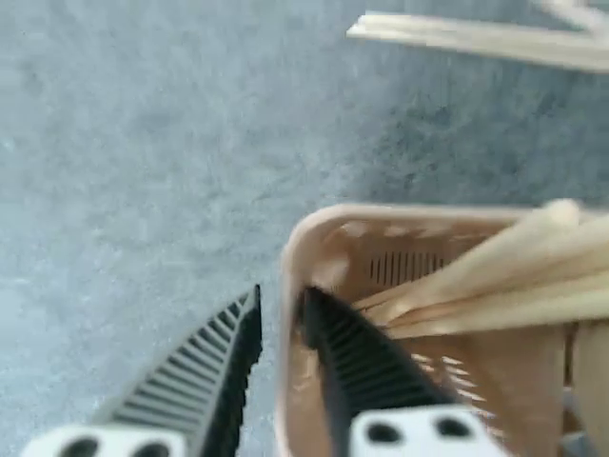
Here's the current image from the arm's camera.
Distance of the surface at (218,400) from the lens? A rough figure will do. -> 0.09 m.
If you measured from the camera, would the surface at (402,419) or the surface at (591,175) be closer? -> The surface at (402,419).
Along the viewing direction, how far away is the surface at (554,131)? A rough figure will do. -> 0.23 m.
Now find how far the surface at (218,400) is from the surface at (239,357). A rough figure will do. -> 0.02 m.
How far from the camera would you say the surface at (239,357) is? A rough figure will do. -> 0.10 m.
